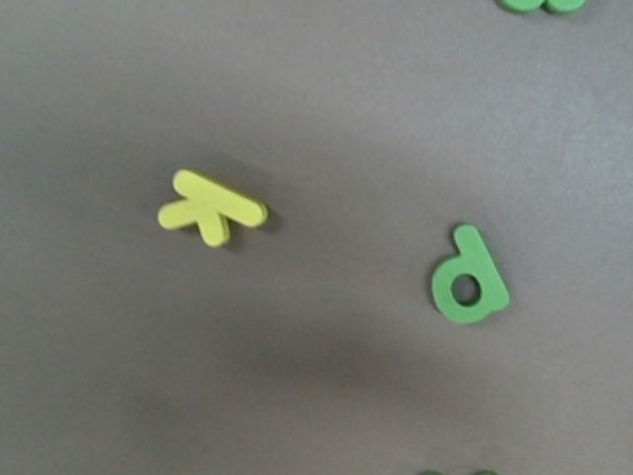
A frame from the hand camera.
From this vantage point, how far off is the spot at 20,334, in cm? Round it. 27 centimeters
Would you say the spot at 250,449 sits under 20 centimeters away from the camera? no
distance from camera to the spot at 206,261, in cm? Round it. 25 centimeters
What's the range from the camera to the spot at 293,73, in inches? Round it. 9 inches
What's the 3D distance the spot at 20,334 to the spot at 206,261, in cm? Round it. 8 centimeters
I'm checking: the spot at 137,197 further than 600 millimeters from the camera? no
